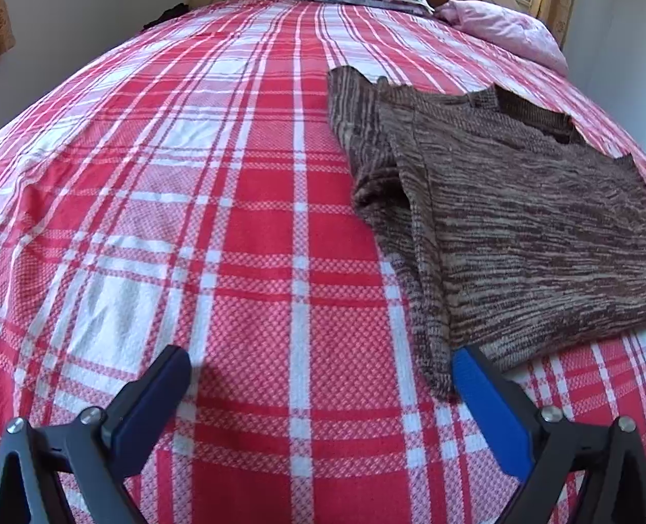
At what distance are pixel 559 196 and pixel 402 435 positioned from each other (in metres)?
0.211

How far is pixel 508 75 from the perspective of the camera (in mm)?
498

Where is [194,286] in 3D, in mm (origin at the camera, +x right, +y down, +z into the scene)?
(-57, 11, 131)

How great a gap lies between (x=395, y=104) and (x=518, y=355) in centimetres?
19.3

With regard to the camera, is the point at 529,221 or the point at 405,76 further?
the point at 405,76

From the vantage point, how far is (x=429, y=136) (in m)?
0.196

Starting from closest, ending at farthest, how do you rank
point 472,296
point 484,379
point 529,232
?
point 484,379, point 472,296, point 529,232

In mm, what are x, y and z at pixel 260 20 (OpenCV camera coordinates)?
(-147, -571, 571)

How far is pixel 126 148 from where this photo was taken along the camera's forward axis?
7.65 inches

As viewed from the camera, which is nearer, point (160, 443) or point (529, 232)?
point (160, 443)

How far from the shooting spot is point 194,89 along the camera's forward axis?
26.7cm

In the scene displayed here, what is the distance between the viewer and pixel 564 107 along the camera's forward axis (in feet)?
1.493

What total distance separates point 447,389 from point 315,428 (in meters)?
0.053

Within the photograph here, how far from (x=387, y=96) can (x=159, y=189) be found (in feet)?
0.602

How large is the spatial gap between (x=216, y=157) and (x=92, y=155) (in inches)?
4.41

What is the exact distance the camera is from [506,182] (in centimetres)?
18.7

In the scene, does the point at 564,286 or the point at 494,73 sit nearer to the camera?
the point at 564,286

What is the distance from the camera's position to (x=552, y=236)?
164 mm

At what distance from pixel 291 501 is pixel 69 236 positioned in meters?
0.175

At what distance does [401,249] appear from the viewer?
14.9 centimetres

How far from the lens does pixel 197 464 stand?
3.40 inches

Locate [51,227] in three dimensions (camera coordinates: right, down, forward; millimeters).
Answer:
(-169, -20, 140)

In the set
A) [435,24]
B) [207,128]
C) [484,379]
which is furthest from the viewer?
[435,24]
